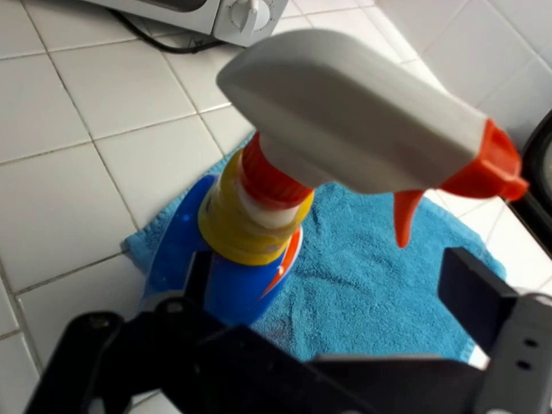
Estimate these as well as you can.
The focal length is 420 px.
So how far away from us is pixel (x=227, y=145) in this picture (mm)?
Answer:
It's roughly 433 millimetres from the lens.
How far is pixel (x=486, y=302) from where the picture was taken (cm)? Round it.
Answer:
Roughly 13 centimetres.
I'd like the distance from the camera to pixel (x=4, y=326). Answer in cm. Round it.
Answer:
29 centimetres.
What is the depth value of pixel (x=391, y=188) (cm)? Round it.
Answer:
Estimated at 13 centimetres.
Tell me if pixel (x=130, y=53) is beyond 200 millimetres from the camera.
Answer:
yes
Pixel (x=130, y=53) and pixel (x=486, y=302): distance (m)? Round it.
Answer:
That's roughly 0.42 metres.
